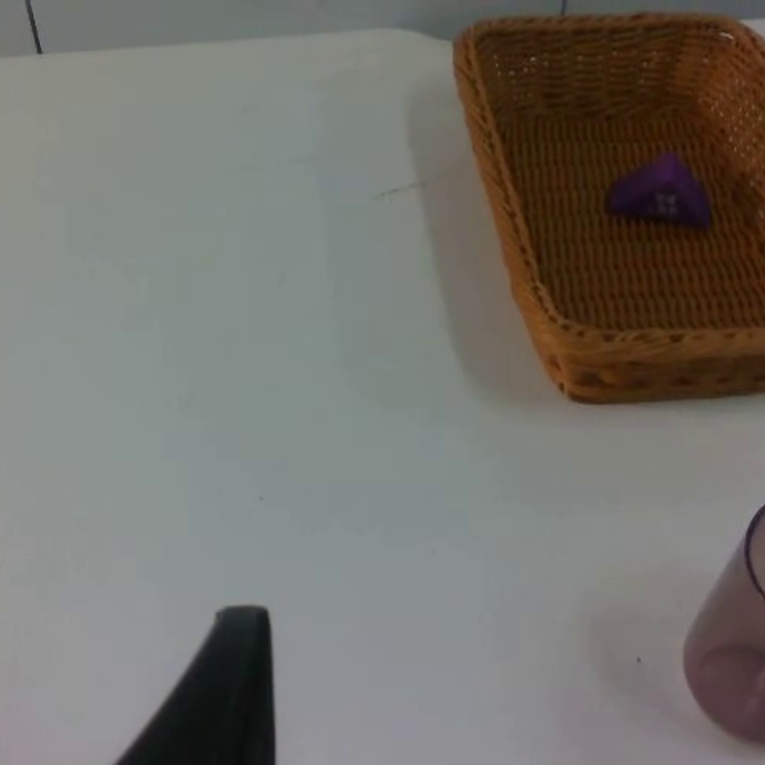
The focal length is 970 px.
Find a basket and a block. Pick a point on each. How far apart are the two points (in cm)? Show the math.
Basket: pixel (507, 193), depth: about 53.9 cm
Block: pixel (659, 193), depth: about 58.5 cm
Offset in the image plane: about 9.9 cm
Depth offset = 58.5 - 53.9 = 4.6 cm
Distance = sqrt(offset in the image plane^2 + depth offset^2) = sqrt(9.9^2 + 4.6^2) = 10.9 cm
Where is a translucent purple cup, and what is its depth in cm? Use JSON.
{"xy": [756, 646], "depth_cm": 35.3}
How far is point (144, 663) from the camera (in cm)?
42.4
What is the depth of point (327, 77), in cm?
72.6
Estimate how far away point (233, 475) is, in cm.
48.9
